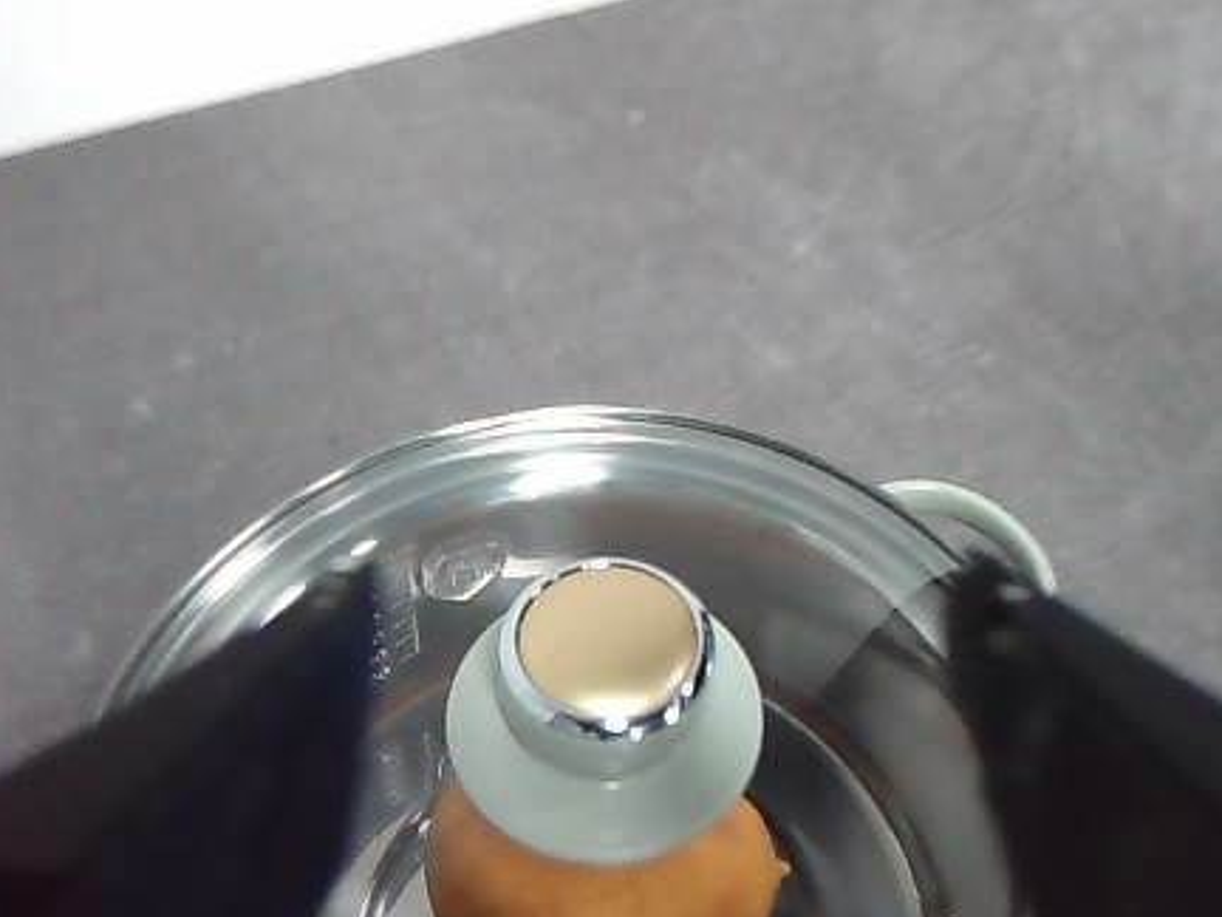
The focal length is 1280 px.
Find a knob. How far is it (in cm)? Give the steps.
Pixel: (603, 691)
Opposite edges: (498, 827), (710, 615)
Span in the image = sqrt((710 - 498)**2 + (827 - 615)**2) = 300 px
Actual span ~ 6.3 cm
Distance from the camera = focal length * actual span / span in the image = 1280 * 6.3 / 300 = 26.9 cm
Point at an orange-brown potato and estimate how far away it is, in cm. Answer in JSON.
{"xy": [603, 915], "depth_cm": 30.0}
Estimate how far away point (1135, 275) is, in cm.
68.5
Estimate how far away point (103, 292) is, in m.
0.636
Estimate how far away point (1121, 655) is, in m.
0.105
